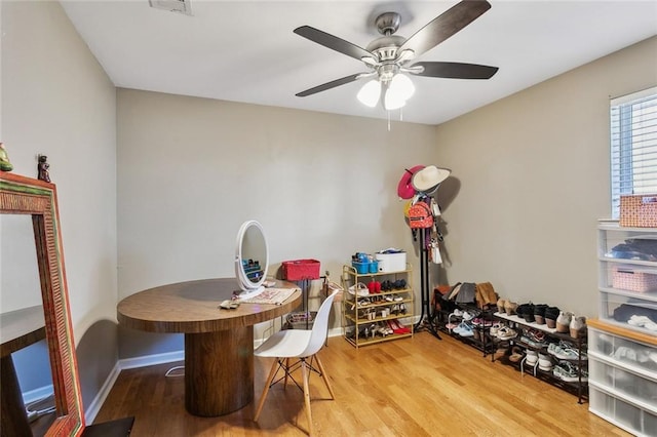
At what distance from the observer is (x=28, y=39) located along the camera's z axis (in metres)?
1.34

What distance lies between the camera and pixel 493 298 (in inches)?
122

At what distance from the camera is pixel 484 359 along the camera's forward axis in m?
2.82

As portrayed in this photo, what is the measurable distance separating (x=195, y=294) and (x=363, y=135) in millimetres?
2486

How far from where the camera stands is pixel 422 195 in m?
3.39

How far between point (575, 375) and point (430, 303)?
157 cm

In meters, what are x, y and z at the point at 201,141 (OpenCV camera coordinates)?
(-1.21, -0.74, 2.92)

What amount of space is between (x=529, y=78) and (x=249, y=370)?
324cm

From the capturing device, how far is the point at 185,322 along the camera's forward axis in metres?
1.57

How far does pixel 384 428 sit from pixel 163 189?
2.60 m

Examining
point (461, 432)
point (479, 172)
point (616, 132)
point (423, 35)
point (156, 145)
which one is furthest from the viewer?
point (479, 172)

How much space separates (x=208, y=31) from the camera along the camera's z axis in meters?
1.87

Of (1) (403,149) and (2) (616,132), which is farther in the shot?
(1) (403,149)

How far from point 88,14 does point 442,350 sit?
373 centimetres

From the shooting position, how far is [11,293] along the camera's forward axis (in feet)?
3.42

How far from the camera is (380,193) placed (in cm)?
366

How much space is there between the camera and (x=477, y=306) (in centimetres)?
306

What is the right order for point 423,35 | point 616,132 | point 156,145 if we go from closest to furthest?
point 423,35 < point 616,132 < point 156,145

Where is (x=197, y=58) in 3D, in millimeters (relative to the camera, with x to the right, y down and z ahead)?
(-941, -1148, 2195)

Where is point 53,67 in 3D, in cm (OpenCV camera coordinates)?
(-141, -78, 156)

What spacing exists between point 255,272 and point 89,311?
3.62 ft

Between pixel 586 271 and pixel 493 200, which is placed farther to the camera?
pixel 493 200

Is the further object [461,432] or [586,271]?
[586,271]
